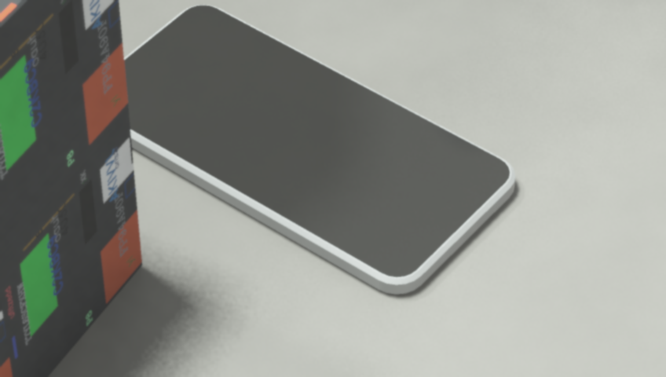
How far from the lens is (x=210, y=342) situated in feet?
2.581

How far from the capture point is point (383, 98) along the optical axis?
0.859 meters

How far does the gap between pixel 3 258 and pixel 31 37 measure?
7.6 centimetres

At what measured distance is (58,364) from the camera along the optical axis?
0.779 m

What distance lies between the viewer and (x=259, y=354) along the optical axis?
783 millimetres

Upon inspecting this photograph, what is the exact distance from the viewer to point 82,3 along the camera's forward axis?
702 millimetres

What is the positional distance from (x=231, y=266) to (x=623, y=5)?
20.5 cm

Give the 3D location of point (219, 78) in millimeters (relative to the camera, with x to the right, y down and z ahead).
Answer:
(-43, -42, 867)

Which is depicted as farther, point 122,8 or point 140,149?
point 122,8

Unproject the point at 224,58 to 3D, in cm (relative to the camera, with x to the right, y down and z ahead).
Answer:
(-4.1, -4.9, 87.4)

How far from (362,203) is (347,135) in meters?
0.035

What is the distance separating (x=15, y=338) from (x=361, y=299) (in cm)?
12.7

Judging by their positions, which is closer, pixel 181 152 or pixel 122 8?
pixel 181 152

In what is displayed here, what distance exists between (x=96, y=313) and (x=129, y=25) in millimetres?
152

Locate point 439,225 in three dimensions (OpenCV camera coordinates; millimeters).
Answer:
(38, 13, 814)

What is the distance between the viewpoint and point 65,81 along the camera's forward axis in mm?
710

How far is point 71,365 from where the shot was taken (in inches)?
30.69

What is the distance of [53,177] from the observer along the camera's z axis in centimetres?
72.6

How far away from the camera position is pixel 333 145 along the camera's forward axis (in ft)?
2.761

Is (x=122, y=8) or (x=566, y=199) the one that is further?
(x=122, y=8)

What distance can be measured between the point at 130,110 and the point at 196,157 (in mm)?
36
